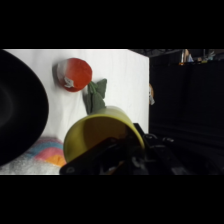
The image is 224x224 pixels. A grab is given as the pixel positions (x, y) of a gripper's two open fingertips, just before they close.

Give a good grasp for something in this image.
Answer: [[67, 54], [79, 93]]

